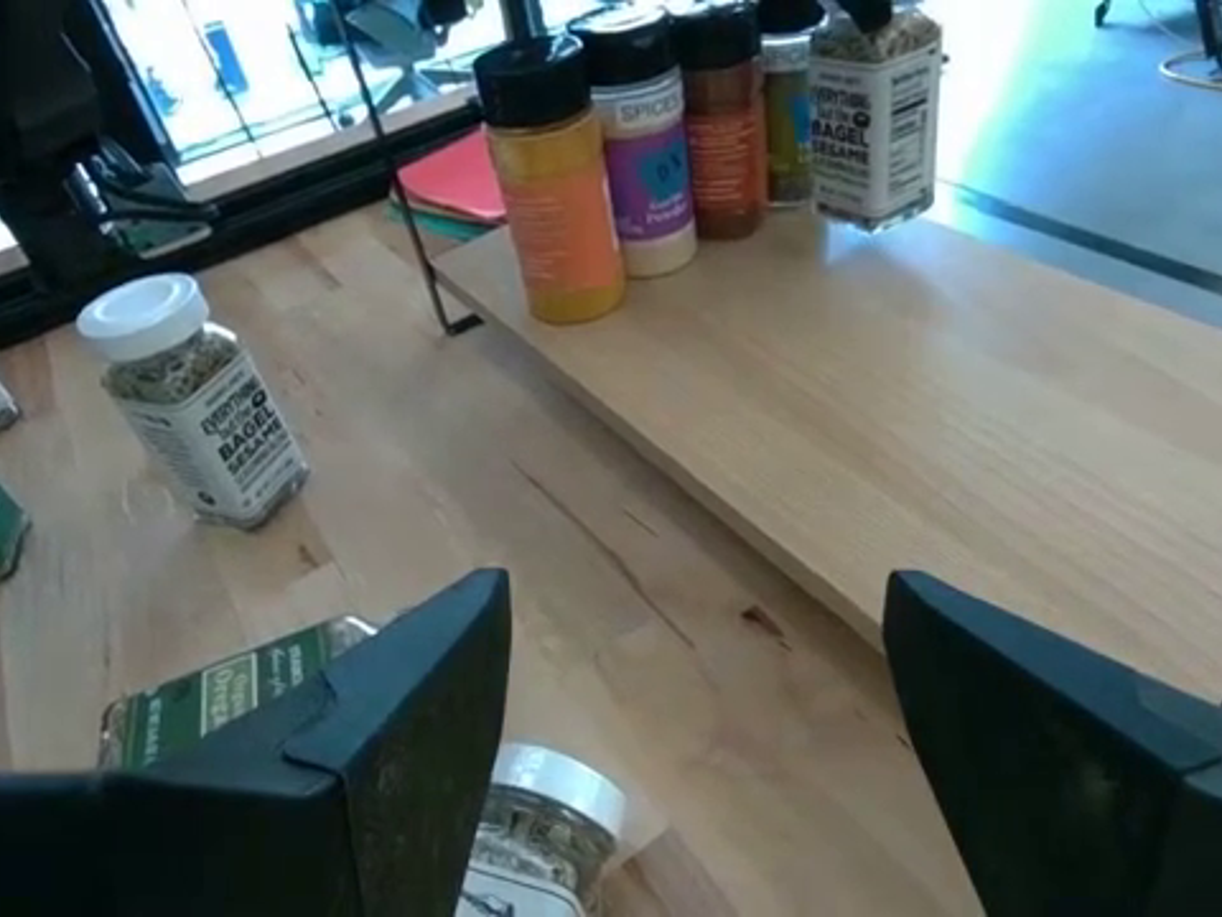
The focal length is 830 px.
Query: In image coordinates where y increases downward, which object has the smaller y value: the black lid located at (535, 67) or the pale lid located at (143, 317)?
Result: the black lid
Query: If objects are stored in an array ordered by image column, with index 0 at the left, which gets the last index: the spice jar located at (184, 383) or the black lid located at (535, 67)?
Result: the black lid
Query: Suppose the wrist-camera picture is spun 180 degrees. Of the spice jar or the black lid located at (535, 67), which ends up closer to the image's bottom?
Result: the black lid
Query: If the black lid located at (535, 67) were nudged slightly leftward in the image, would it get farther sideways from the spice jar?
Result: no
